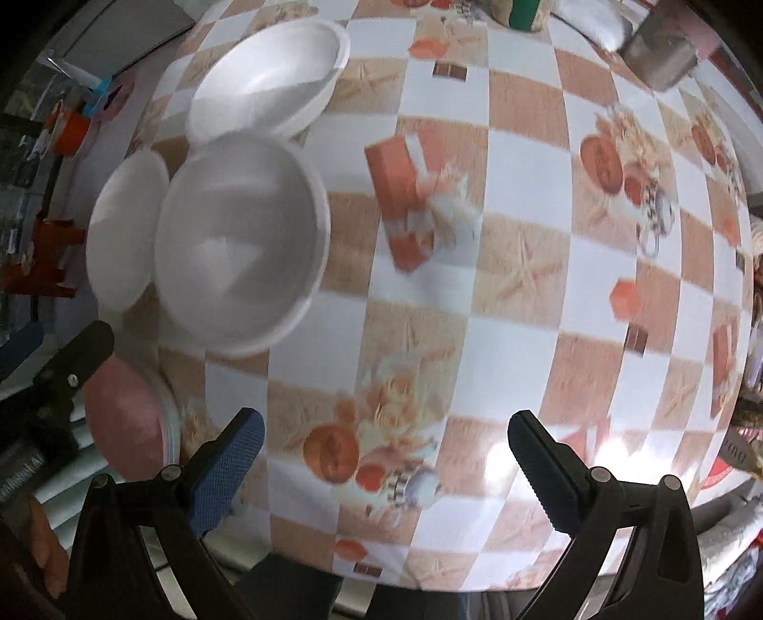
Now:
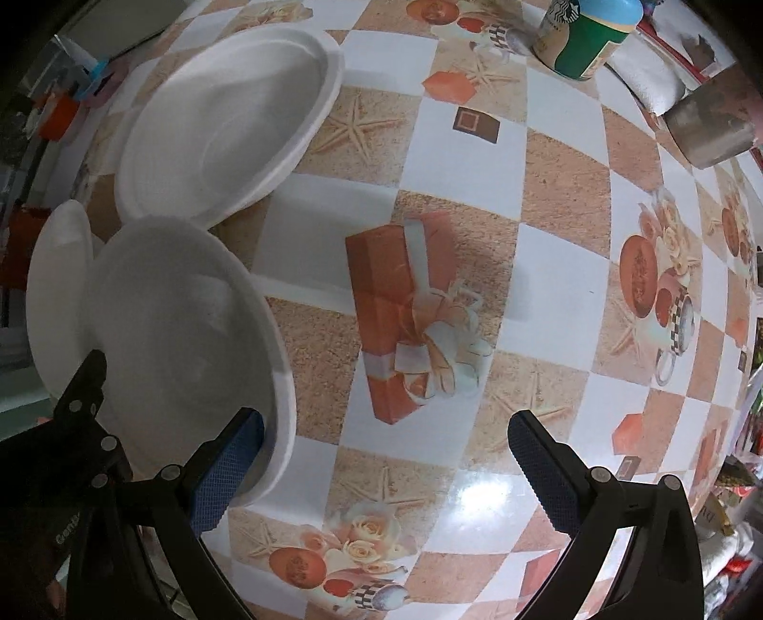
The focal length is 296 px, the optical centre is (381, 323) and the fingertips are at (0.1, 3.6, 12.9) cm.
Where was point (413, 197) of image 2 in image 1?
[409, 119]
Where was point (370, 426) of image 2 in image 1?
[392, 276]
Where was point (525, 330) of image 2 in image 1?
[505, 198]
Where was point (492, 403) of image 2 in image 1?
[489, 256]
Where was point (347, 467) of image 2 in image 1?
[375, 318]
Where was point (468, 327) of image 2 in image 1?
[459, 197]
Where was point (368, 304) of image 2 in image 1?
[384, 187]
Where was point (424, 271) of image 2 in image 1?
[422, 163]
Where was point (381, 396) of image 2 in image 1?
[399, 251]
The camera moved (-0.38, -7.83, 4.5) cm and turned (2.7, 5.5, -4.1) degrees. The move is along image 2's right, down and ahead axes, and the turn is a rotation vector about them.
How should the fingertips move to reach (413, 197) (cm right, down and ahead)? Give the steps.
Match in image 1: (409, 119)
Lens distortion: too large to triangulate
Depth ≈ 15.4 cm
Right of the camera ≈ 1.8 cm
Down from the camera ≈ -7.1 cm
Offset = (right, down, depth) − fingertips = (1.8, -7.1, 15.4) − (0.1, 3.6, 12.9) = (1.7, -10.7, 2.5) cm
Between the fingers? no
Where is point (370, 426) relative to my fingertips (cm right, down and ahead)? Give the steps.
Match in image 1: (392, 276)
Lens distortion: small
Without the rotation = (392, 276) rotated by (-2.7, -5.5, 4.1) degrees = (366, 290)
Shift in y = 290 − 426 = -136 px
Pixels from centre = 290 − 323 = -33 px
Depth = (focal length × move down − pixels from centre × move ahead) / shift = (296 × (-7.83) − (-33) × 4.5) / (-136) = (-2317.68 − (-148.5)) / (-136) = -2169.18 / (-136) = 15.9 cm
Right of the camera ≈ -0.6 cm
Down from the camera ≈ 5.8 cm
Offset = (right, down, depth) − fingertips = (-0.6, 5.8, 15.9) − (0.1, 3.6, 12.9) = (-0.7, 2.2, 3.0) cm
Between the fingers? no
